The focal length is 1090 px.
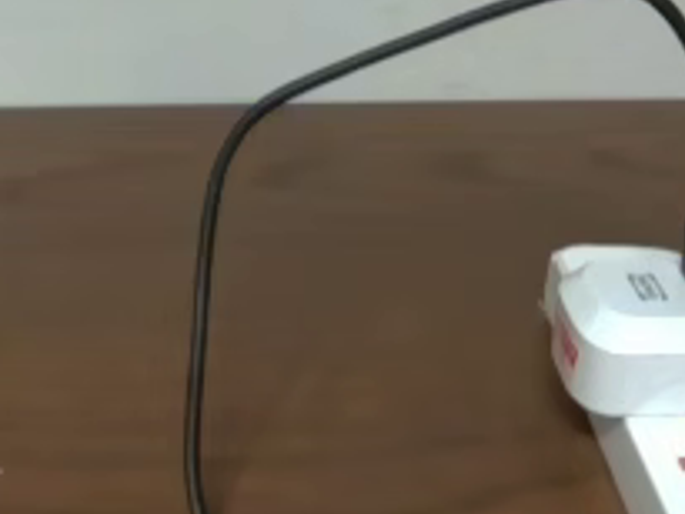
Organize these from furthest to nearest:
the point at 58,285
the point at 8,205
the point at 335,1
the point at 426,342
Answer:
the point at 335,1, the point at 8,205, the point at 58,285, the point at 426,342

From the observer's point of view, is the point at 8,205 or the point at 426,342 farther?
the point at 8,205

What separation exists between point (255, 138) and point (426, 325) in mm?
186

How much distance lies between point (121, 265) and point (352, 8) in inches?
8.43

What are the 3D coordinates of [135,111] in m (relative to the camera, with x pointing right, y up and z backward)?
(-0.116, 0.081, -0.598)

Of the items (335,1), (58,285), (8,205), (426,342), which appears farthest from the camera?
(335,1)

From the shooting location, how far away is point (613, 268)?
1.202 feet

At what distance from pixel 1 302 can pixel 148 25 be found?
0.213 metres

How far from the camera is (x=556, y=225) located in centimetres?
49.0

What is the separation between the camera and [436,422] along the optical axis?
1.224 feet

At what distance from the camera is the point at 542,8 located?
1.961 ft

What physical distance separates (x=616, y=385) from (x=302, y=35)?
316 mm

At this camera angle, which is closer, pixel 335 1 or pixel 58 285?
pixel 58 285

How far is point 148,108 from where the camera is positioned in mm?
603

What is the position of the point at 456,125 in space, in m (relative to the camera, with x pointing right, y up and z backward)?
(0.058, 0.070, -0.583)

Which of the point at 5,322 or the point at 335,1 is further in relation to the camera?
the point at 335,1

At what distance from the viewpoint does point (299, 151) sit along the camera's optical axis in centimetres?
55.5

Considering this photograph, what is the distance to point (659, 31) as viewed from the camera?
0.608 meters

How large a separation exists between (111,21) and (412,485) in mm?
344

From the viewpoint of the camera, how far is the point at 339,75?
22.62 inches

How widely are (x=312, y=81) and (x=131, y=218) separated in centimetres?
12.7

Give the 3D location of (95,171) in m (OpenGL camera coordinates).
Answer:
(-0.125, 0.043, -0.536)

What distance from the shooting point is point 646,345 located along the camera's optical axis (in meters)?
0.339
